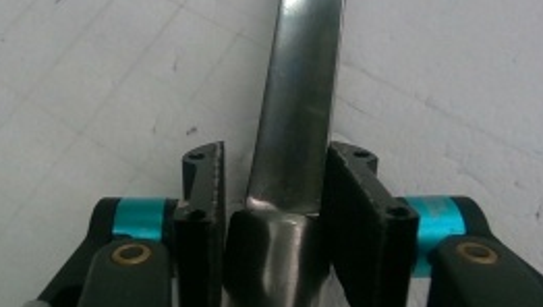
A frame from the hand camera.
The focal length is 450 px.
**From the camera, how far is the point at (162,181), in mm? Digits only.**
109

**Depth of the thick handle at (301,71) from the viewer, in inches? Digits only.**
4.0

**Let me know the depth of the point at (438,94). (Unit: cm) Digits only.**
12.3

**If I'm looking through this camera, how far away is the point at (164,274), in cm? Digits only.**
6.1

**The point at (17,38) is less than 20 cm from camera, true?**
yes

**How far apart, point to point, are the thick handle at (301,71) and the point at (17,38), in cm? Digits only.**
8.2

